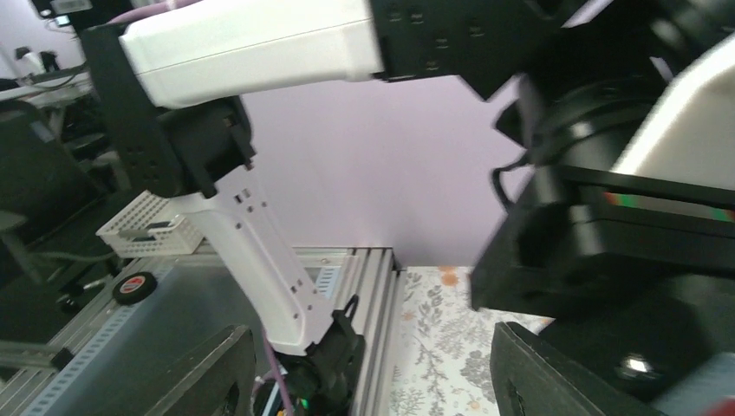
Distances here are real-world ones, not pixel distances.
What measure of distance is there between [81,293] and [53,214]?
40.1cm

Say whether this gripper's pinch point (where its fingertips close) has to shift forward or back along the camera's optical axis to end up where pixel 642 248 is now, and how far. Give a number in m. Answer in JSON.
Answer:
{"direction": "back", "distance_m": 0.020}

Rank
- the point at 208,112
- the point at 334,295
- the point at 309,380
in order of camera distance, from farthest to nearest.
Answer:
the point at 334,295 → the point at 309,380 → the point at 208,112

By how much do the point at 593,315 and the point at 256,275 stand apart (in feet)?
0.96

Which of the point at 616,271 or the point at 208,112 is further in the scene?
the point at 208,112

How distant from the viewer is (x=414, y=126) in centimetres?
57.9

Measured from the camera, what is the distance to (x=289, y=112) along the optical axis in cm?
60.9

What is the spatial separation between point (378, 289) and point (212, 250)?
407 mm

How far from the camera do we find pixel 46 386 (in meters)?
0.58

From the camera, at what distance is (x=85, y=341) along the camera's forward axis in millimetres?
649

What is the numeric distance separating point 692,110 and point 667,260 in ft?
0.10

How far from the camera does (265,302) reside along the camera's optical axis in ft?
1.18

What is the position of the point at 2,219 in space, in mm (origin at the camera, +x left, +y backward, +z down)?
(1347, -1354, 31)

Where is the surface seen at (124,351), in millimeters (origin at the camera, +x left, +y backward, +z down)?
(410, -617, 235)

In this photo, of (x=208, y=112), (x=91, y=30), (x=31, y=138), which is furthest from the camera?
(x=31, y=138)

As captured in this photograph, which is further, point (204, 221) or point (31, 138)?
point (31, 138)

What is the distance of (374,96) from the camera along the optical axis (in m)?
0.56

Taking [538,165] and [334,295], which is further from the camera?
[334,295]

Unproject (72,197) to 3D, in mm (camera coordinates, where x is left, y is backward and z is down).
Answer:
(1509, -1872, -72)

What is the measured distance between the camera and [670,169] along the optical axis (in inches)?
3.44

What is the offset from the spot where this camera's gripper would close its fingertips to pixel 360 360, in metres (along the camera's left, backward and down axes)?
(0.015, -0.433, 0.178)

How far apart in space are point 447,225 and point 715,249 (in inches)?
23.66

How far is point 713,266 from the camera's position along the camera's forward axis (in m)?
0.07

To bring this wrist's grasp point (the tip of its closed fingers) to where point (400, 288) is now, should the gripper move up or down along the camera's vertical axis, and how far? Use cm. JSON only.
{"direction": "down", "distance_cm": 9.9}

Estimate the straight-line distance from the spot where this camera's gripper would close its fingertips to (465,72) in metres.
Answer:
0.11

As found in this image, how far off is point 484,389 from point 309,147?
45.1 centimetres

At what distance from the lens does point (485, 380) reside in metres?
0.48
